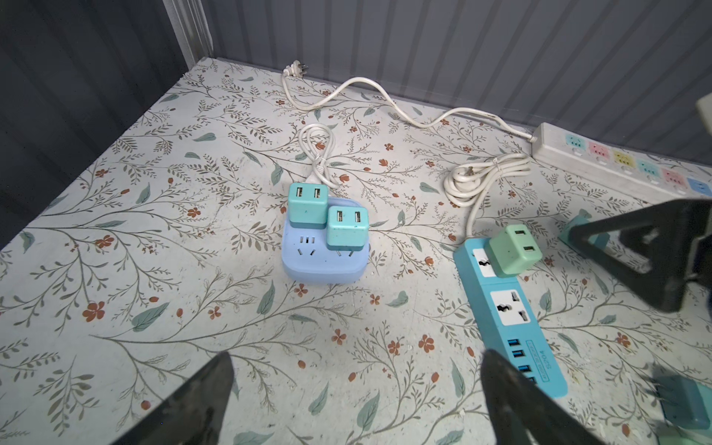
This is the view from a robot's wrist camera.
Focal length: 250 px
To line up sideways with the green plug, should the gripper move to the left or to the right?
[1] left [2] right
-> 2
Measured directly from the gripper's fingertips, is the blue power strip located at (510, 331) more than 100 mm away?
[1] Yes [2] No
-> 1
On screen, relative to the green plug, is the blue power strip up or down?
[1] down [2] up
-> 1
